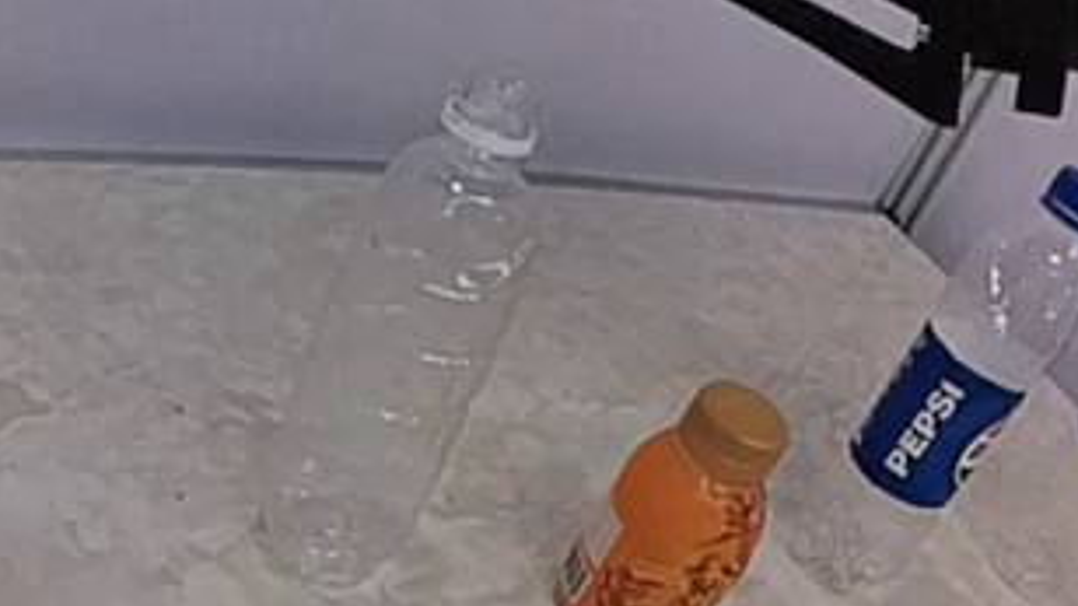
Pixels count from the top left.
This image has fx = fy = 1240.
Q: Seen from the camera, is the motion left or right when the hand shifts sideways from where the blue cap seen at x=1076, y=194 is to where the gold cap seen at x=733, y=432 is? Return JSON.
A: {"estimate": "left"}
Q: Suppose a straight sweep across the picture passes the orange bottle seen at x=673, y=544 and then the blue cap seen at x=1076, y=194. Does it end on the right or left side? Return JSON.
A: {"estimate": "right"}
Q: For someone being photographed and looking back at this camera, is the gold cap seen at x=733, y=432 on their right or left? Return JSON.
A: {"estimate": "left"}
